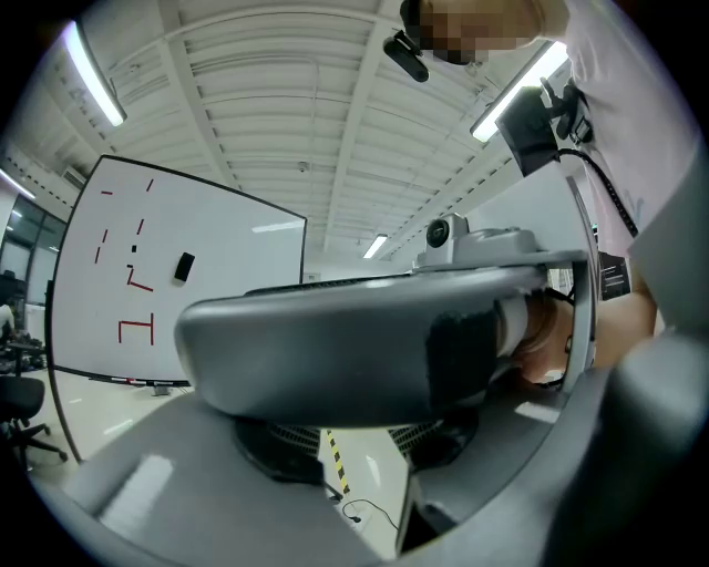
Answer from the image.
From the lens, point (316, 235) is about 391.2 centimetres away.
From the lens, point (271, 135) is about 139.0 centimetres away.
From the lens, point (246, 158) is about 163.2 centimetres away.
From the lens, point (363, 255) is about 432.5 centimetres away.
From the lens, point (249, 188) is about 218.5 centimetres away.
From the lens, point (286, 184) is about 222.8 centimetres away.
